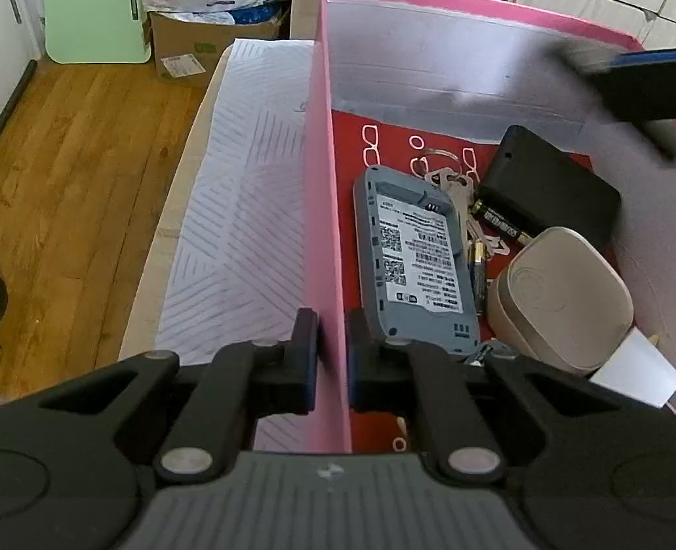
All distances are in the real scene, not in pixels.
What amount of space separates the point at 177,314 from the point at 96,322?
0.817 m

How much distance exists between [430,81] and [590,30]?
0.106 meters

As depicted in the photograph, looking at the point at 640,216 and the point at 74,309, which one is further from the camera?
the point at 74,309

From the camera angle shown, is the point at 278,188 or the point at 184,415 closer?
the point at 184,415

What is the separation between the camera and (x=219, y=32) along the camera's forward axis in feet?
3.555

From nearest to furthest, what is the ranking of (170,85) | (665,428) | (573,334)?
1. (665,428)
2. (573,334)
3. (170,85)

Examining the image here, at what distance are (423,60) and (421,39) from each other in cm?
1.4

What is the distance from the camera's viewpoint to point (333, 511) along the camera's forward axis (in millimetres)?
55

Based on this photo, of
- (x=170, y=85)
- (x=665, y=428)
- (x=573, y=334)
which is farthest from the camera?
(x=170, y=85)

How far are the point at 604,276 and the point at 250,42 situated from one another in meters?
0.289

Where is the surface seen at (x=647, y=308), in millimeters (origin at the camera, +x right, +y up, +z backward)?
(183, -26, -249)

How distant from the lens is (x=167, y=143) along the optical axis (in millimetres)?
1164

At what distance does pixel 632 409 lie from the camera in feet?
0.230

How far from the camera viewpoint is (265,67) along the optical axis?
0.320m

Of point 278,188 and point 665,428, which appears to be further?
point 278,188

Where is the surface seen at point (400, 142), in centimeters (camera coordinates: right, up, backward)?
(3.7, 7.6, -27.7)

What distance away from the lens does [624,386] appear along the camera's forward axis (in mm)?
202

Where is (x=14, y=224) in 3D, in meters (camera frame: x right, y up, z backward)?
(-0.784, 0.098, -1.001)

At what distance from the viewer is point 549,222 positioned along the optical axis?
257 millimetres

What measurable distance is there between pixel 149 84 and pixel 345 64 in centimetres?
121.5

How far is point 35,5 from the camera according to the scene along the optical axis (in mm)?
1112

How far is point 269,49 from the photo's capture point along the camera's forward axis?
331 mm

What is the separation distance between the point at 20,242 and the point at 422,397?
1.181 meters
